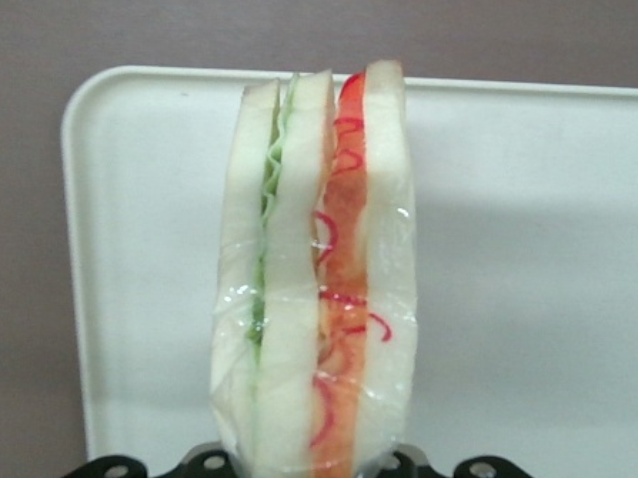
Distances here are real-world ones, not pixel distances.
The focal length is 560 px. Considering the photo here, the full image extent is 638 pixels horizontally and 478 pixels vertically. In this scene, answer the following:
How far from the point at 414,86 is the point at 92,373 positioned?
0.22 m

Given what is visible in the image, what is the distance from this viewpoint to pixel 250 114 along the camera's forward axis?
0.518ft

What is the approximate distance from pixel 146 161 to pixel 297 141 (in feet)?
0.48

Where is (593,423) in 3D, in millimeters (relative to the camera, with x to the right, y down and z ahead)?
(150, 101, 292)

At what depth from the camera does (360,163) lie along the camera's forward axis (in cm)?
13.9

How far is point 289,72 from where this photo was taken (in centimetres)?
26.0

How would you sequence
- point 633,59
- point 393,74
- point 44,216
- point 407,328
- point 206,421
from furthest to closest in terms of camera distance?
point 206,421 → point 44,216 → point 633,59 → point 393,74 → point 407,328

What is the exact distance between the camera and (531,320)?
0.28 meters

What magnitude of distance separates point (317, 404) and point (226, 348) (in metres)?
0.03

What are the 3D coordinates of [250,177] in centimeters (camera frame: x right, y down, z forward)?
(-1.7, -1.6, 14.1)

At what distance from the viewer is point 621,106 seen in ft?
0.83

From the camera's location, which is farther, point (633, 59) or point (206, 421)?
point (206, 421)

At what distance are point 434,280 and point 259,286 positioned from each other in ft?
0.55

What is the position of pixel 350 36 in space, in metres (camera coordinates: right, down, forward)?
(0.015, -0.094, 0.256)

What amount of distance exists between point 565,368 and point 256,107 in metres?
0.22

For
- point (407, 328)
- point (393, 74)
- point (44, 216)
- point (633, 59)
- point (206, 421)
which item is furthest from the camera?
point (206, 421)

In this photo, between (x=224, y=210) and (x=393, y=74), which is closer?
(x=224, y=210)

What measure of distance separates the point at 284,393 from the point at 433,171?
0.17 m

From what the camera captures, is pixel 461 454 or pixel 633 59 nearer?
pixel 633 59

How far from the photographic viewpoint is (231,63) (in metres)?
0.26

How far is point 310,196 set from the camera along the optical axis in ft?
0.44

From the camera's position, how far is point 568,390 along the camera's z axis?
28.8 cm

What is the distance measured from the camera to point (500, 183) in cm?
26.5
